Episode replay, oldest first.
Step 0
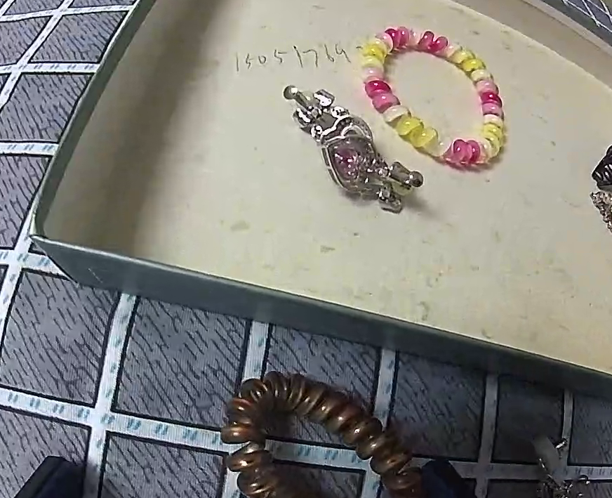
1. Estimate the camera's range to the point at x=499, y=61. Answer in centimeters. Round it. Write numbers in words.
fifteen centimetres
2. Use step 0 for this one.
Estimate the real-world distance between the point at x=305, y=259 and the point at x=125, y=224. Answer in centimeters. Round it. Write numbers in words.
four centimetres
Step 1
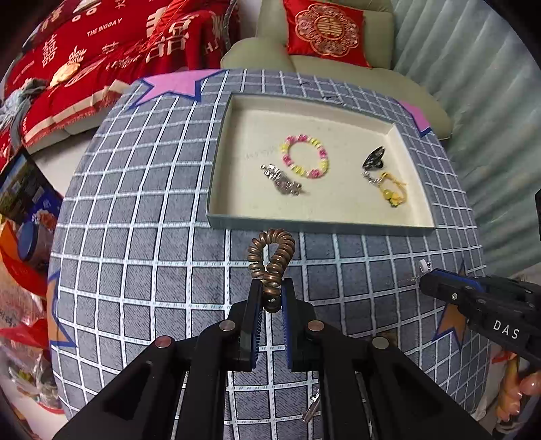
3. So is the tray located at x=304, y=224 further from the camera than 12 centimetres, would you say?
yes
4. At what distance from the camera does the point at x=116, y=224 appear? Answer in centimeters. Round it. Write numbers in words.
twenty centimetres
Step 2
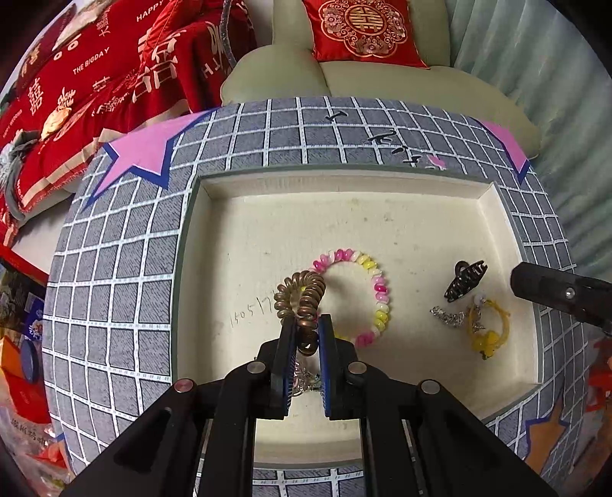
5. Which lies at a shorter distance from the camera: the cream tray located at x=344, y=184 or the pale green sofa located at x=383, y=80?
the cream tray
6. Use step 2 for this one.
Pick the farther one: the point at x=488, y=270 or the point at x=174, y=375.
the point at x=488, y=270
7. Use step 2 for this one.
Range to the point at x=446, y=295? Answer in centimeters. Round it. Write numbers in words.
seventeen centimetres
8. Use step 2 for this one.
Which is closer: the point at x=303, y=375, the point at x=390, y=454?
the point at x=390, y=454
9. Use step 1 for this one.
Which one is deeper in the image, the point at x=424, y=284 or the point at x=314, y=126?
the point at x=314, y=126
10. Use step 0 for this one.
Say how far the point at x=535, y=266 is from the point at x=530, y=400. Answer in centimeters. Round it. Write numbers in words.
four centimetres
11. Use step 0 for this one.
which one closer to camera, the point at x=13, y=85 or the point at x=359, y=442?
the point at x=359, y=442
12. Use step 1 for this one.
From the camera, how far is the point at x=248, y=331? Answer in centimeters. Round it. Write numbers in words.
eight centimetres
